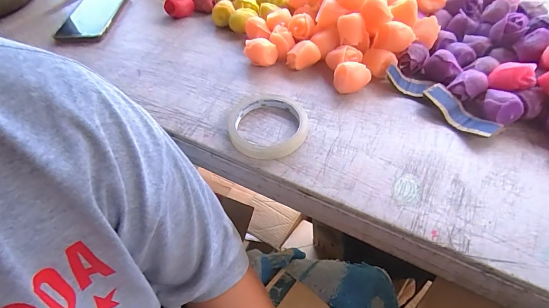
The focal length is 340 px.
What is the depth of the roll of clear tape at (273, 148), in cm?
39.5
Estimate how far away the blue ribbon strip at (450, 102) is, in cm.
40.3
